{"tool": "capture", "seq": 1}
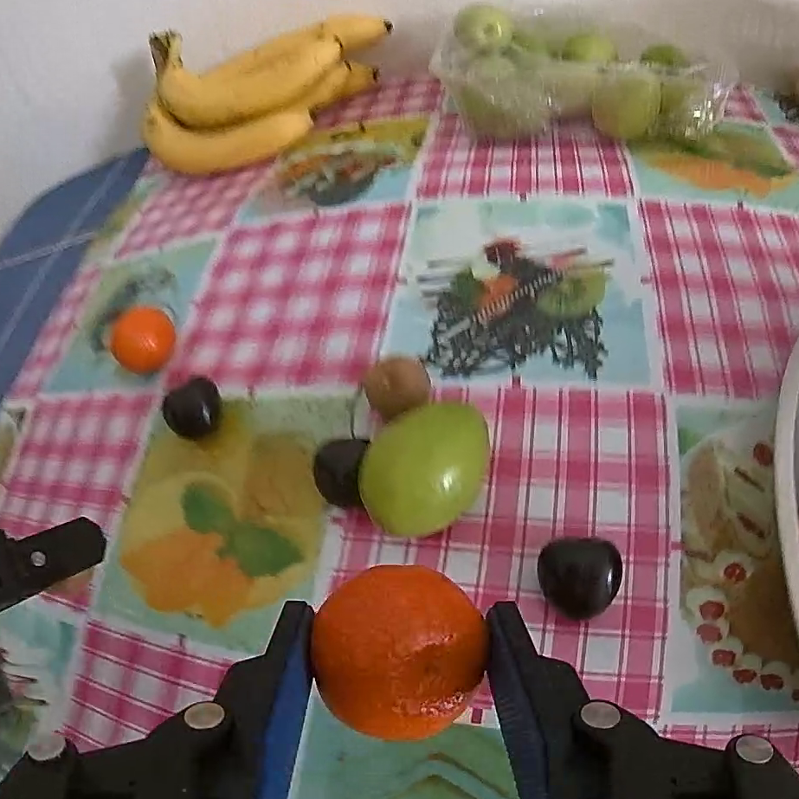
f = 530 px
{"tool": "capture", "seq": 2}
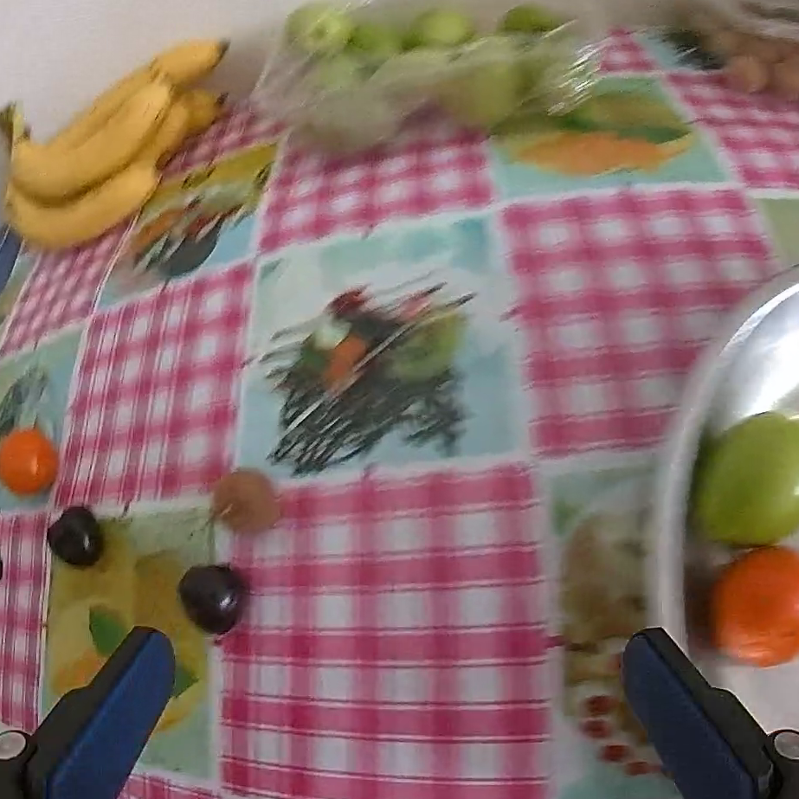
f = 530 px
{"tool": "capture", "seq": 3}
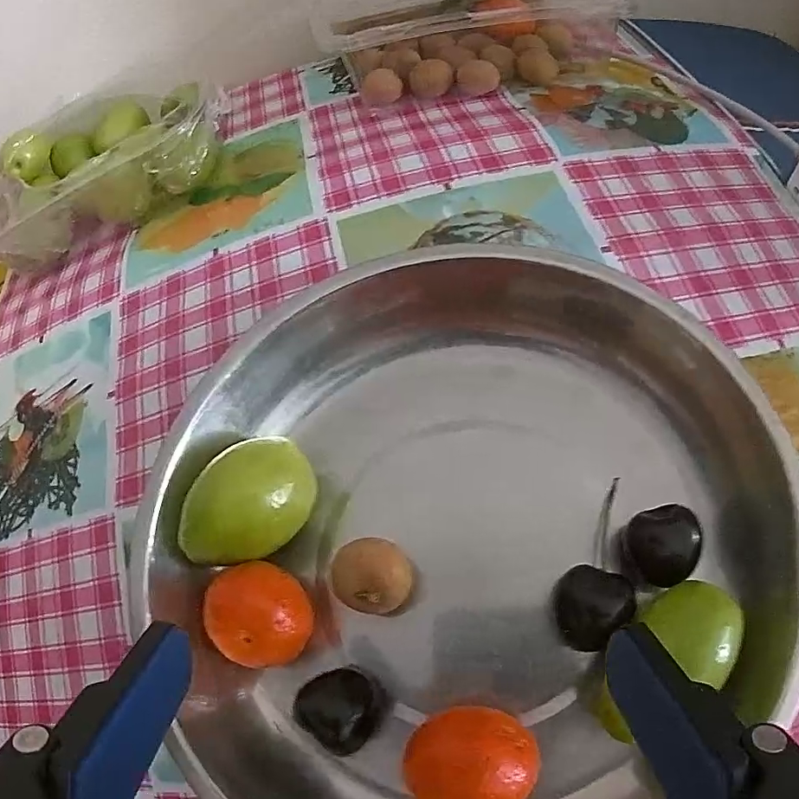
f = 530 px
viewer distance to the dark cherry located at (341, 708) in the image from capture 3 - 16.1 centimeters
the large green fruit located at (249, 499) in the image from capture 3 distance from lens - 17.4 centimeters
